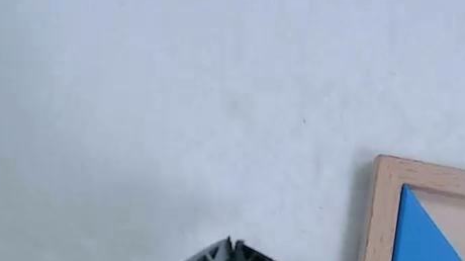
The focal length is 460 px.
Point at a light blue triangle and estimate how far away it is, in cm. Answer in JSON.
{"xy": [420, 253], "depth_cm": 15.3}
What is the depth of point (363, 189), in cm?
16.1
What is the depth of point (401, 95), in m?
0.166
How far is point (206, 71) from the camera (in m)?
0.166
